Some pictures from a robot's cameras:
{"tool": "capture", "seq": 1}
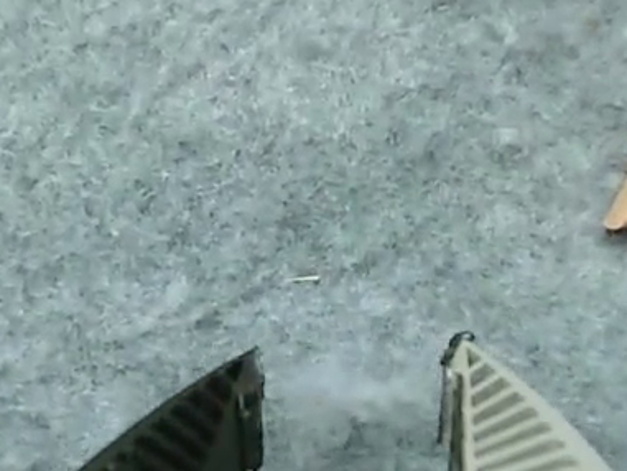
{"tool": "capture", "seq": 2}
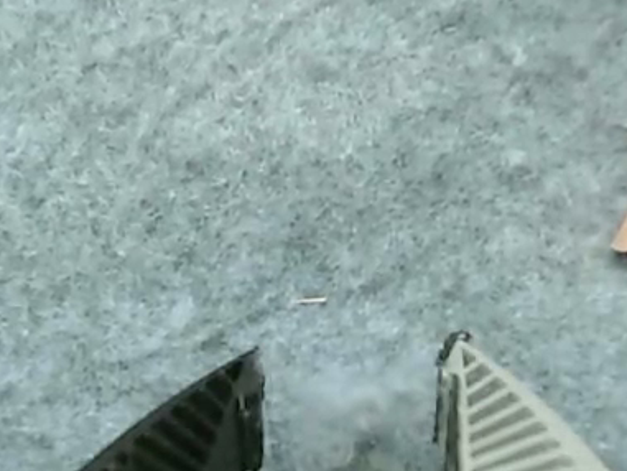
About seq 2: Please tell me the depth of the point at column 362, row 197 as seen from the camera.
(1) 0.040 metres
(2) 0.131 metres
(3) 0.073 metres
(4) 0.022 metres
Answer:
2
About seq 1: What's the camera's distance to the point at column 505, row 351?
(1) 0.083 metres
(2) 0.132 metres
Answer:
2
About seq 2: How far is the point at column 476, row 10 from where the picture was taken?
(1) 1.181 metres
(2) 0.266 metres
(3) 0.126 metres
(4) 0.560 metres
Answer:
3
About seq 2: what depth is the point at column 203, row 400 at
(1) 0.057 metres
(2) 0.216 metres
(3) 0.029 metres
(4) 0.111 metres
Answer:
4
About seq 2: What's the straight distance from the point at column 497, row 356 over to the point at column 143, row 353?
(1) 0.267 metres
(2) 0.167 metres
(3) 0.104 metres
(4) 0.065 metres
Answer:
4
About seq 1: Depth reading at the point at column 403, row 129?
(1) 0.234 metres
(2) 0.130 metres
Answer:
2
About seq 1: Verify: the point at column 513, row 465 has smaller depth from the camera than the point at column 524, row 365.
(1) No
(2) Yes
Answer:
2
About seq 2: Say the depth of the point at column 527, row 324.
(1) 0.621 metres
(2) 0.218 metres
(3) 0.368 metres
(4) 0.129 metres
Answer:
4
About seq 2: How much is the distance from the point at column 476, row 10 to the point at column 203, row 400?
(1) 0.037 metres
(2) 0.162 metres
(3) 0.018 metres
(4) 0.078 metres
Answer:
4
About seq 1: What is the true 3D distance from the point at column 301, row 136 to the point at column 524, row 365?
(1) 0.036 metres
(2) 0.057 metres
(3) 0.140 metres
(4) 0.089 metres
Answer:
2
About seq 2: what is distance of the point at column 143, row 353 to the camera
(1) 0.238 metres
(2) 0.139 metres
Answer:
2
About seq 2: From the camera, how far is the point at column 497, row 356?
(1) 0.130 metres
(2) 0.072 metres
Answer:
1
